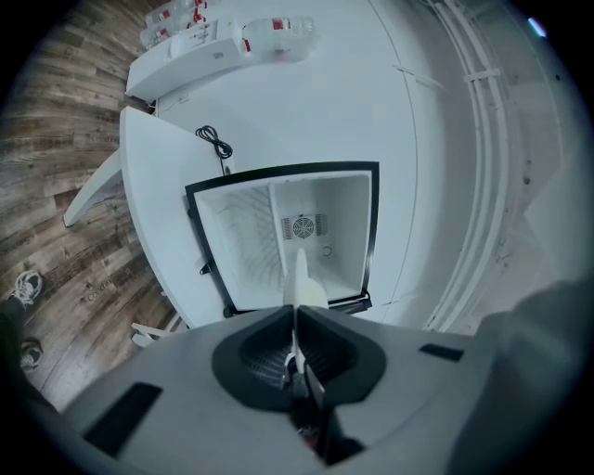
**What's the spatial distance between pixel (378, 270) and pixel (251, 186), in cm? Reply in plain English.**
Close to 138.1 centimeters.

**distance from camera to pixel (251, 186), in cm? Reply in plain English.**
Depth: 28.6 centimeters.

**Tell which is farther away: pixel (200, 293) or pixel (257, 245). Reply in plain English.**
Pixel (257, 245) is further.

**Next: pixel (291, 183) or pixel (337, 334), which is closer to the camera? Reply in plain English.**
pixel (337, 334)

